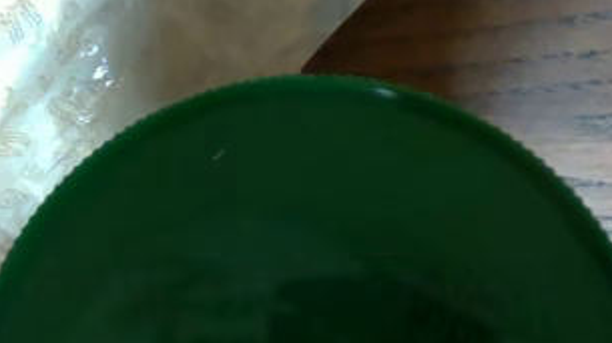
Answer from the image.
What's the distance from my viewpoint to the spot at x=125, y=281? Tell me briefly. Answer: It's roughly 6.2 cm from the lens.
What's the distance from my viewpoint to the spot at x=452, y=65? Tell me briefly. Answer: It's roughly 13.8 cm from the lens.
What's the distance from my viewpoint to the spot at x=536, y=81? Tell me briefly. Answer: It's roughly 13.6 cm from the lens.
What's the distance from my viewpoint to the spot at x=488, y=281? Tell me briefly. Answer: It's roughly 6.2 cm from the lens.
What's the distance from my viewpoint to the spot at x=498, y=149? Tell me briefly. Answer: It's roughly 6.4 cm from the lens.
